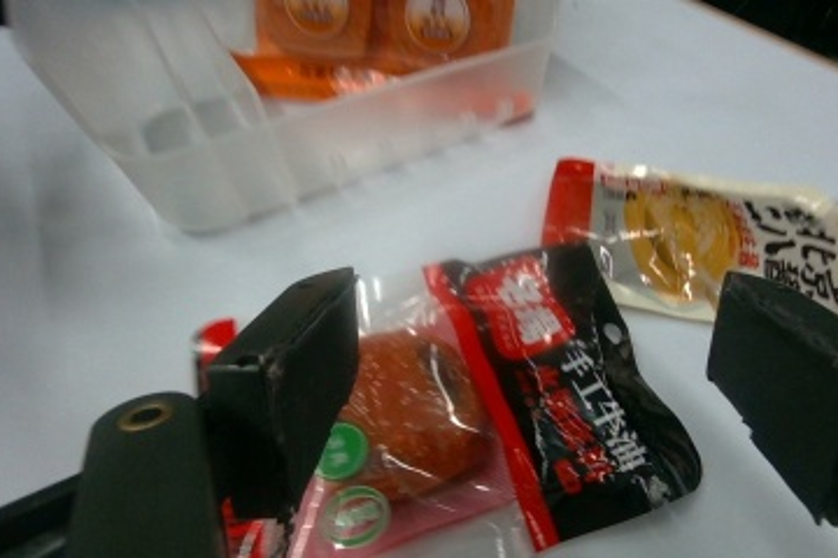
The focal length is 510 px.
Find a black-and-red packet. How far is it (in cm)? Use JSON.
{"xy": [566, 373], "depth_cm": 17.9}
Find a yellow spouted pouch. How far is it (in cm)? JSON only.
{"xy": [736, 249], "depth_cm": 21.3}
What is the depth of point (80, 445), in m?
0.175
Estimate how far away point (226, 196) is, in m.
0.225
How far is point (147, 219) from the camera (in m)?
0.249
